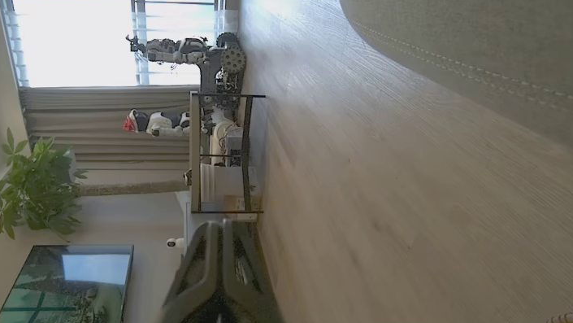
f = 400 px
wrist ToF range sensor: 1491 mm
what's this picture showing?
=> A sideways view across a room's wood-look floor toward a low table, a wheeled robot, curtains, a plant and a screen.
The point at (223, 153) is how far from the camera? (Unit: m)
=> 3.0 meters
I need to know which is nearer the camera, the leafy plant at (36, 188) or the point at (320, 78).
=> the point at (320, 78)
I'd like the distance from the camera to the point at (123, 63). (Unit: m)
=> 3.6 meters
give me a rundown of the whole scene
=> It's an indoor room seen sideways, with a pale wood-look floor and a dark gripper poking in at the edge. Across the floor there's a low table with black legs, a wheeled robot with an arm, and curtains beside a bright window. A green plant and a dark screen are there too, and a grey upholstered piece sits in the near corner.
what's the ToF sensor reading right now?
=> The ToF sensor reads 1491 mm.
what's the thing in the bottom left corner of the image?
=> It's a dark flat screen, like a TV.
